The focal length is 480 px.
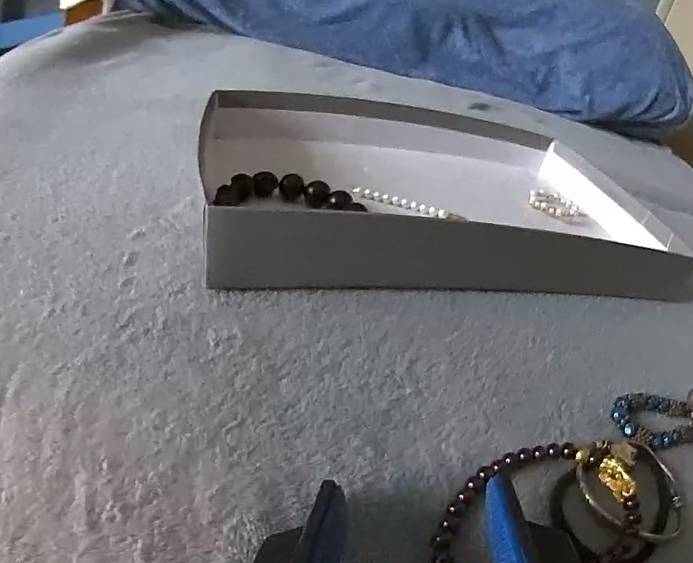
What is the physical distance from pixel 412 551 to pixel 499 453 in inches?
1.93

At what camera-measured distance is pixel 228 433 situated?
0.133 metres

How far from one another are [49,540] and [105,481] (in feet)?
0.079

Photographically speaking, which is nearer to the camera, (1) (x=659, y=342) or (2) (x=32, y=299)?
(2) (x=32, y=299)

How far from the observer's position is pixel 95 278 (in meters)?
0.178

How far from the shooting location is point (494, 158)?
1.275 ft

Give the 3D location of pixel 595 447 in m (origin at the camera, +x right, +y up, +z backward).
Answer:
(0.089, -0.058, -0.147)

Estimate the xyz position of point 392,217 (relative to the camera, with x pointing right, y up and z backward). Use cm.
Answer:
(1.7, 2.5, -18.2)

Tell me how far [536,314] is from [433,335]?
63mm

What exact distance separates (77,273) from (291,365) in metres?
0.104

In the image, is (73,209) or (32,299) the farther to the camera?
(73,209)

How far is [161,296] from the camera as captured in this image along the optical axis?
0.177 metres

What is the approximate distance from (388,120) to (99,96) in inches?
10.62

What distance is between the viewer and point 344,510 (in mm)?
104

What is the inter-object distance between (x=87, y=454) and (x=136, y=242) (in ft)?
0.368

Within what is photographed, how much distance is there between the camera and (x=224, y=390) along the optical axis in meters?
0.145

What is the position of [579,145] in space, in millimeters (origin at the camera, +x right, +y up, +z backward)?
(332, 215, -630)

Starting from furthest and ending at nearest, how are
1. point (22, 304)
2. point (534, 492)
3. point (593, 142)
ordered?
point (593, 142), point (22, 304), point (534, 492)

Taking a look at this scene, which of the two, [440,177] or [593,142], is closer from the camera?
[440,177]

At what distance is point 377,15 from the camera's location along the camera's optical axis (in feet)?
2.731

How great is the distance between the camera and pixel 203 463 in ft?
0.401

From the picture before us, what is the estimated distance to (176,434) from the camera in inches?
5.06

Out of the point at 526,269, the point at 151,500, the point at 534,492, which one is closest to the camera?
the point at 151,500
